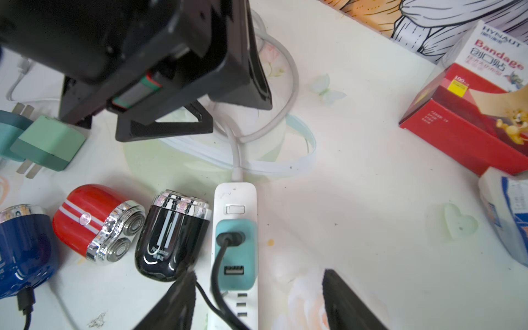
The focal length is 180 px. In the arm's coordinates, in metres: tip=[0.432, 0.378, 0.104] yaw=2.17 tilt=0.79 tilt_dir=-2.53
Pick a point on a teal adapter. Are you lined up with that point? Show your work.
Teal adapter: pixel (239, 266)
Going straight down, the gripper lands at: (260, 271)
Offset right in the picture ~ -0.014 m
Offset up in the picture ~ 0.003 m
Picture right, in the arm's axes = (cos(yaw), sin(yaw)) = (cos(2.17), sin(2.17)) = (-0.564, 0.826)
Picture up, in the arm's axes = (-sin(yaw), cos(yaw)) = (-0.826, -0.564)
Move = offset right * picture right + offset up * picture up = -0.014 * (-0.564, 0.826) + 0.003 * (-0.826, -0.564) = (0.005, -0.013) m
Target = tip + move = (0.432, 0.378) + (0.005, -0.013) = (0.437, 0.365) m
Length of the move = sqrt(0.005**2 + (-0.013)**2) = 0.014 m
Lined up (within 0.02 m)? 0.014 < 0.02, so yes
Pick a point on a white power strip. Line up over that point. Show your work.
White power strip: pixel (235, 195)
Going straight down, the gripper lands at: (260, 271)
Offset right in the picture ~ -0.025 m
Offset up in the picture ~ 0.054 m
Picture right, in the arm's axes = (cos(yaw), sin(yaw)) = (cos(2.17), sin(2.17)) = (-0.564, 0.826)
Picture up, in the arm's axes = (-sin(yaw), cos(yaw)) = (-0.826, -0.564)
Move = offset right * picture right + offset up * picture up = -0.025 * (-0.564, 0.826) + 0.054 * (-0.826, -0.564) = (-0.031, -0.051) m
Target = tip + move = (0.432, 0.378) + (-0.031, -0.051) = (0.401, 0.327) m
Length of the move = sqrt((-0.031)**2 + (-0.051)**2) = 0.060 m
Lined up already (within 0.02 m)? 0.060 >= 0.02, so no
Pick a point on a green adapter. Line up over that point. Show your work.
Green adapter: pixel (48, 143)
Going straight down, the gripper lands at: (260, 271)
Offset right in the picture ~ -0.221 m
Offset up in the picture ~ 0.105 m
Picture right, in the arm's axes = (cos(yaw), sin(yaw)) = (cos(2.17), sin(2.17)) = (-0.564, 0.826)
Picture up, in the arm's axes = (-sin(yaw), cos(yaw)) = (-0.826, -0.564)
Move = offset right * picture right + offset up * picture up = -0.221 * (-0.564, 0.826) + 0.105 * (-0.826, -0.564) = (0.038, -0.242) m
Target = tip + move = (0.432, 0.378) + (0.038, -0.242) = (0.470, 0.136) m
Length of the move = sqrt(0.038**2 + (-0.242)**2) = 0.245 m
Lined up already (within 0.02 m)? 0.245 >= 0.02, so no
